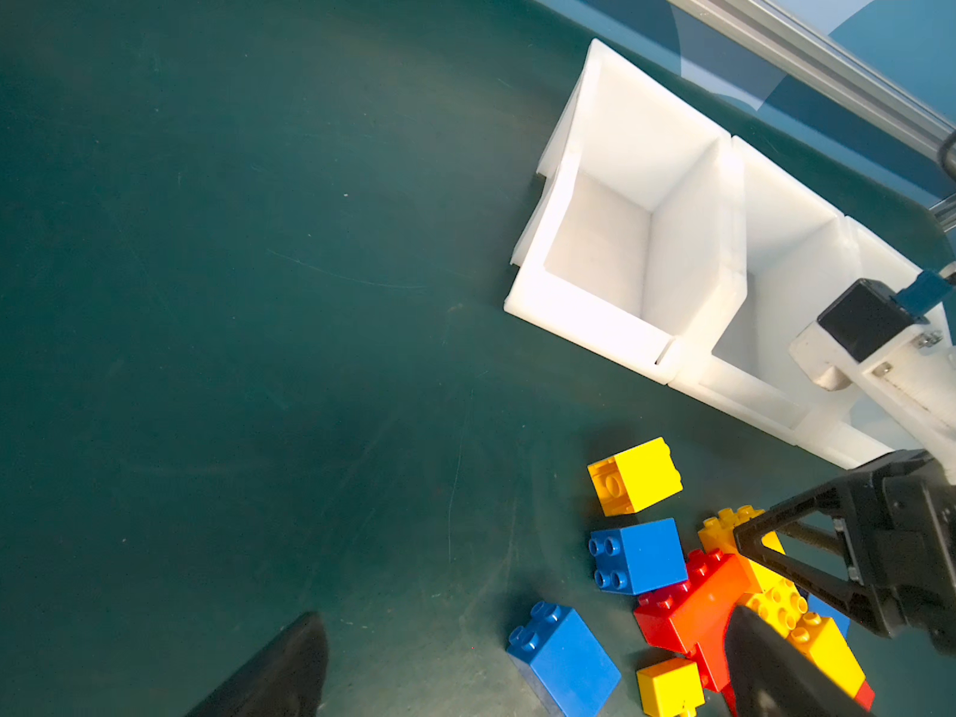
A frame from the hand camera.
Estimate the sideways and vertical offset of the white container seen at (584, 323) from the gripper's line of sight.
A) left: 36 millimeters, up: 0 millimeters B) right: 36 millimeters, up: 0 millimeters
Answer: B
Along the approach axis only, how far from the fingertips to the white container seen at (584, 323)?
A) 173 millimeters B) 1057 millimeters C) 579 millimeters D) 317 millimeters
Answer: A
